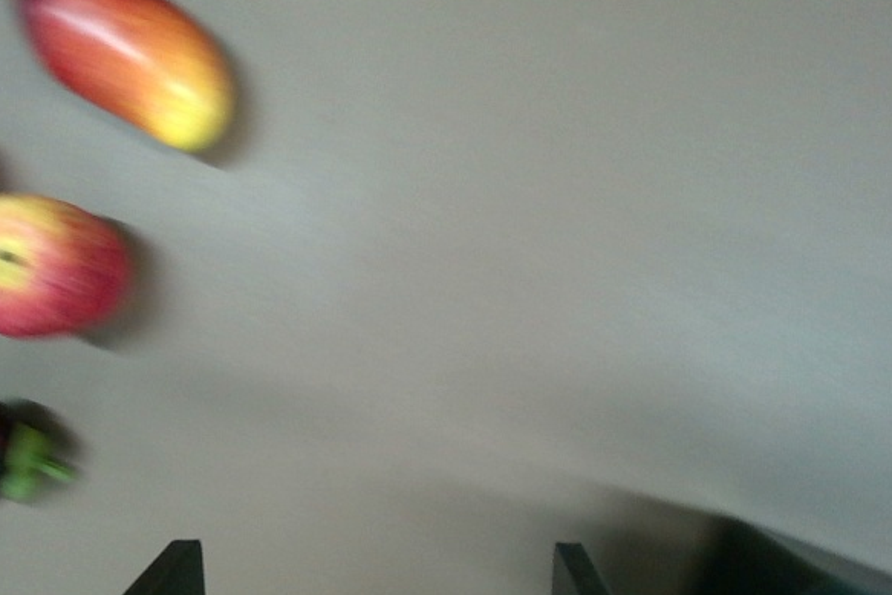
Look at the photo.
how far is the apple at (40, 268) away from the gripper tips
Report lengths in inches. My estimate: 9.0 in.
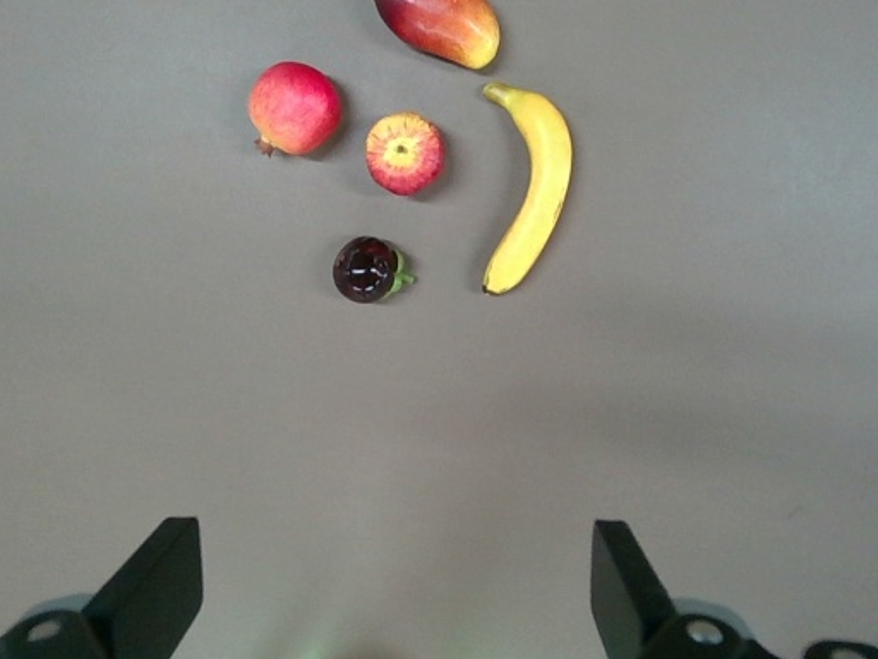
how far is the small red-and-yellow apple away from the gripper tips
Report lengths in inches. My estimate: 17.6 in.
